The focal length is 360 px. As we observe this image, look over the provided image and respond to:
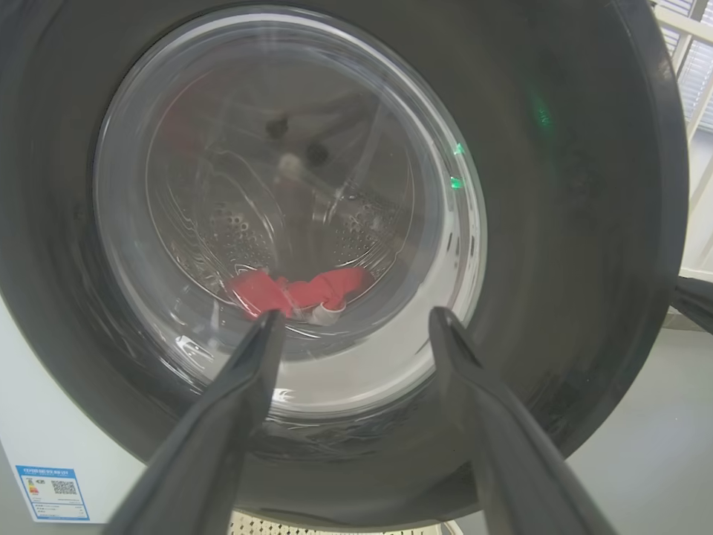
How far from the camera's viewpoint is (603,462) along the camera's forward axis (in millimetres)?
741

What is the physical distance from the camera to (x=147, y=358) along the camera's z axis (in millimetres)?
346

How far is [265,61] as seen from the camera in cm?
29.4

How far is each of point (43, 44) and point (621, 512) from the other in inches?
39.51

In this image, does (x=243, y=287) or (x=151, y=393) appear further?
(x=243, y=287)

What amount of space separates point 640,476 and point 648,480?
0.047 feet

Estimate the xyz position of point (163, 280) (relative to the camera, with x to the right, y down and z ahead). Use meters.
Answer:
(-0.198, 0.014, 0.370)

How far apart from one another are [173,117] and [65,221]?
0.410ft

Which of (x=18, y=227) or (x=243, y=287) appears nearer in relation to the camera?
(x=18, y=227)

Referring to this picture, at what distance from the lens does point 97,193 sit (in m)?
0.307

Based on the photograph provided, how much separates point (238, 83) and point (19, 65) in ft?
0.483

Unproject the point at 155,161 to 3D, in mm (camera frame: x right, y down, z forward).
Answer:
(-186, -98, 338)

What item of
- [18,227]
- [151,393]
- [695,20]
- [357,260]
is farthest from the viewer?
[695,20]

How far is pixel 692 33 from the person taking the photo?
1.103 m

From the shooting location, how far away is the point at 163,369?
35.1 cm

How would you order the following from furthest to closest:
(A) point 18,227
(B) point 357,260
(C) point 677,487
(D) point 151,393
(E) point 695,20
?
(E) point 695,20 > (C) point 677,487 > (B) point 357,260 > (D) point 151,393 > (A) point 18,227

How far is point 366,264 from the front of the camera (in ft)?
1.388

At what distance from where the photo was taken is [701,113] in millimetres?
1274

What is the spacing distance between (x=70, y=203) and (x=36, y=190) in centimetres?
2.4

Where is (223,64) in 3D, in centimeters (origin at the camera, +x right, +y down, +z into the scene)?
(-10.7, -16.4, 29.6)

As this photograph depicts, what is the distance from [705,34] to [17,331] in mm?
1814

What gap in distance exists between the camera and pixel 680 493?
68.9 cm

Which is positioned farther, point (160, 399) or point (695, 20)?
point (695, 20)
